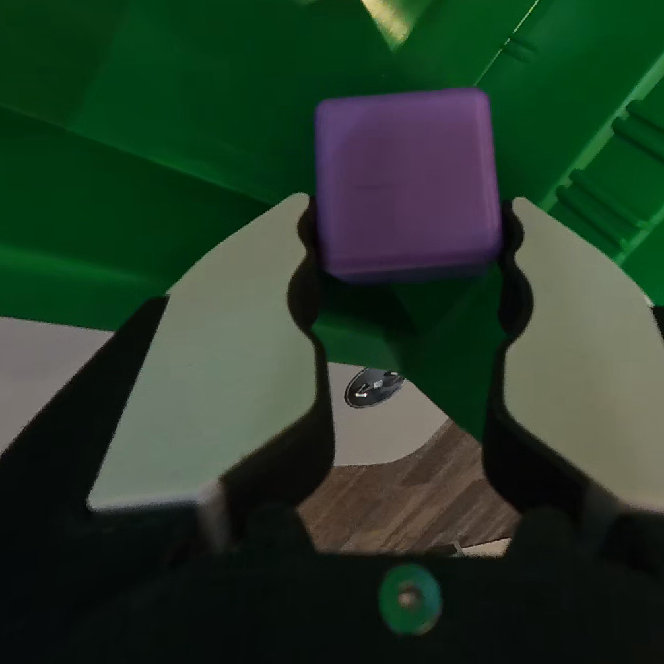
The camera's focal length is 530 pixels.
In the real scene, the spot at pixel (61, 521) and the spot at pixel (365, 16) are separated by 129 mm, point to point.
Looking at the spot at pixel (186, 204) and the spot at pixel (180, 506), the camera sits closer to the spot at pixel (180, 506).
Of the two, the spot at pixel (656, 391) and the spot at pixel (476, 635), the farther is the spot at pixel (656, 391).
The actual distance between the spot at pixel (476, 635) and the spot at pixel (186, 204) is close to 117 mm.
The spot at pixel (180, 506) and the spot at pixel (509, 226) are 85 mm apart.
